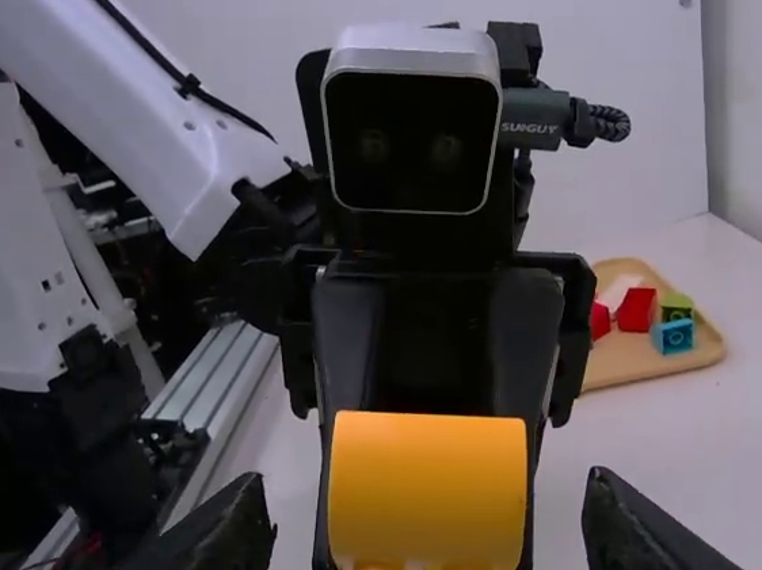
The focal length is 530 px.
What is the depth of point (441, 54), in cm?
11.8
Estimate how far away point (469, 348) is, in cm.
14.0
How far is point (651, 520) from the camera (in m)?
0.07
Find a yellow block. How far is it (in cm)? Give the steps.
Location: (426, 488)
Edge pixels: (329, 513), (524, 523)
Span in pixels = √((524 - 329)² + (523 - 513)²) = 195 px
Physical span ≈ 3.1 cm
Depth = focal length · physical span / span in pixels = 530 · 3.1 / 195 = 8.4 cm
